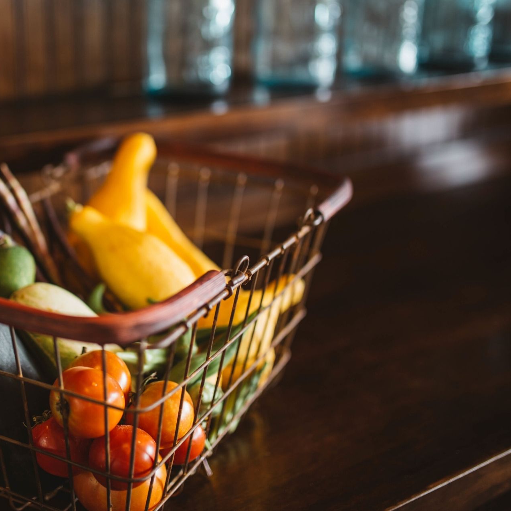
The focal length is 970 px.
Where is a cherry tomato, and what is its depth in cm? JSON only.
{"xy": [84, 409], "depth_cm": 54.1}
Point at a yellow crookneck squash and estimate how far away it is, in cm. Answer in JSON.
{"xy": [121, 192], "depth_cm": 82.7}
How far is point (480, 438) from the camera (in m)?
0.729
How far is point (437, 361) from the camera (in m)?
0.854
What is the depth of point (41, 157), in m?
0.854
